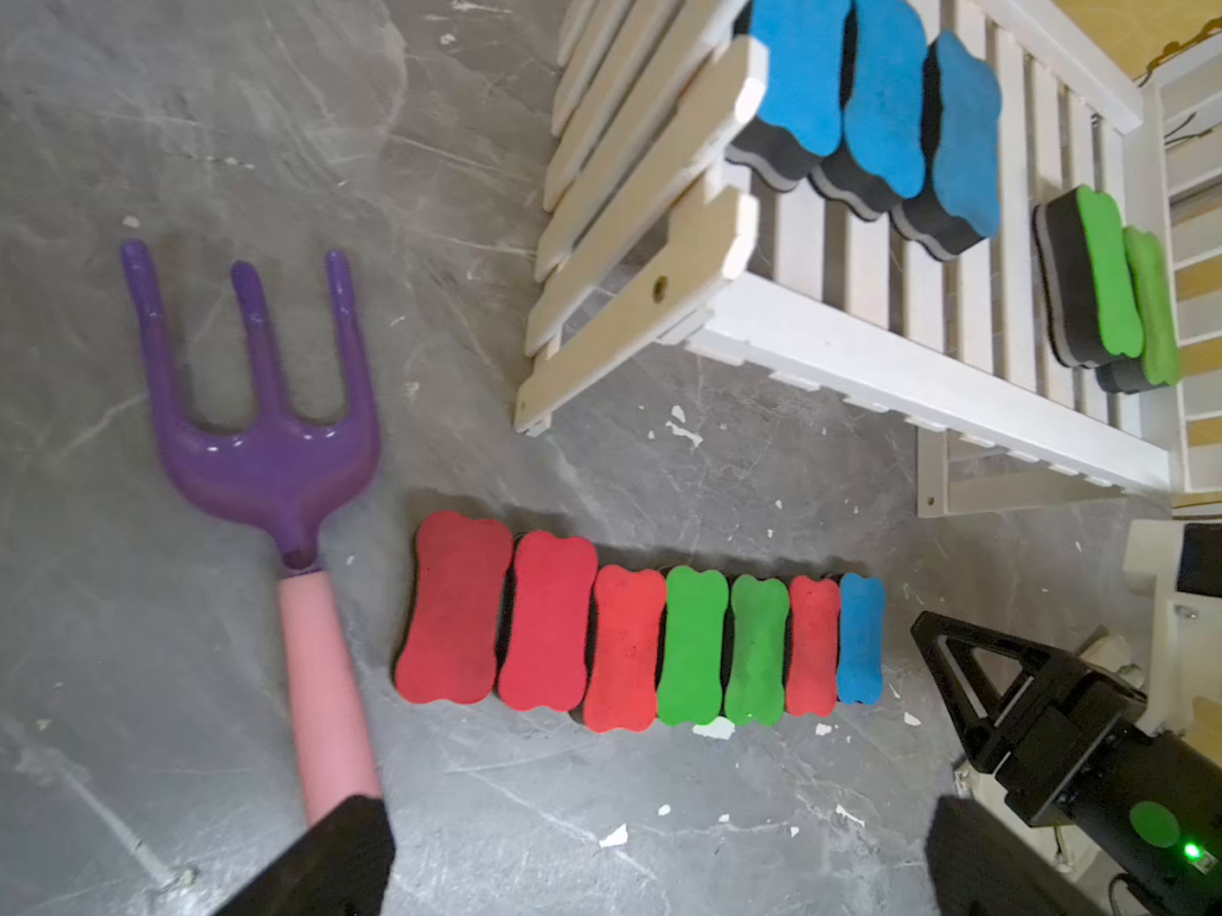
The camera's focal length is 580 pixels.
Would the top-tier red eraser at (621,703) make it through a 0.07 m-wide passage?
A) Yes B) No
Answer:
A
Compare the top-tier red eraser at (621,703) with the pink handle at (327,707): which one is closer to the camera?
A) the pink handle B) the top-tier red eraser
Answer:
A
